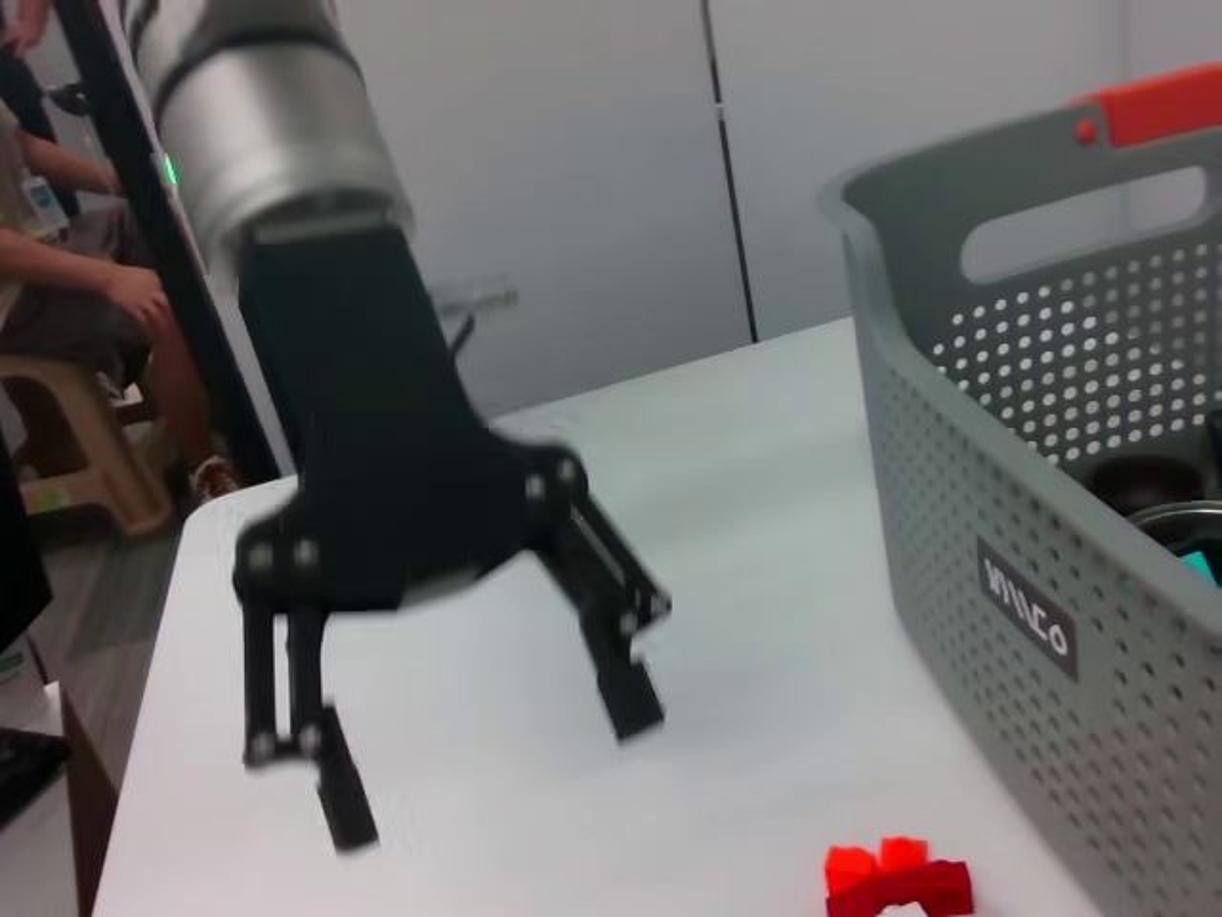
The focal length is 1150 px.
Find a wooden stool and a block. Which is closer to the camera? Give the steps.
Wooden stool: pixel (86, 432), depth ≈ 231.1 cm
Block: pixel (898, 883), depth ≈ 38.0 cm
Comparison: 38.0 < 231.1
Answer: block
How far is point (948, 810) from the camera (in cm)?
42.0
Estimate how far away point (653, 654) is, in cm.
53.2
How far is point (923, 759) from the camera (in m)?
0.443
